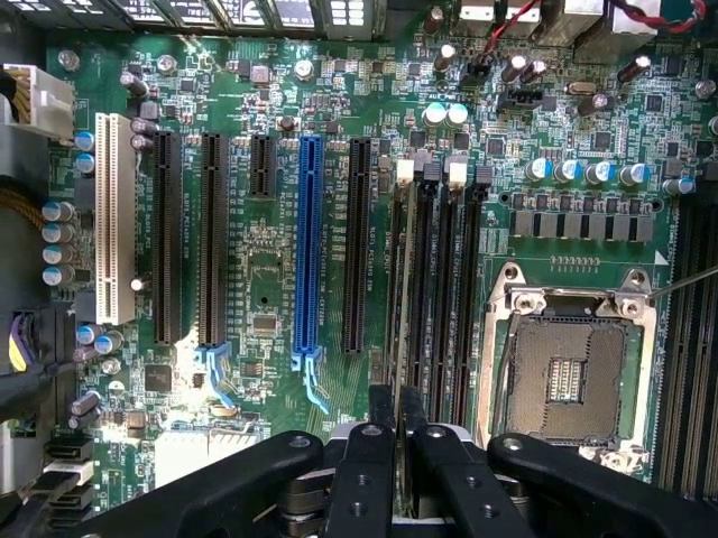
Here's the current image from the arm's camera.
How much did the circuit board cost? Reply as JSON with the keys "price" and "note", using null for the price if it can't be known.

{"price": null, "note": "The photo can't show what the circuit board cost."}

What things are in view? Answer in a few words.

Green circuit board, expansion slots, memory slots, processor socket, capacitors, wires, black gripper

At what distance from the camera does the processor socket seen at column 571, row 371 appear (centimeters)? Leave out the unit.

19

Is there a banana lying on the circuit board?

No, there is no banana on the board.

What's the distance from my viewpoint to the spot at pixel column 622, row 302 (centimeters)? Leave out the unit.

19

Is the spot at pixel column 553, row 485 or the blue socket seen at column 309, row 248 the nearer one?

spot at pixel column 553, row 485

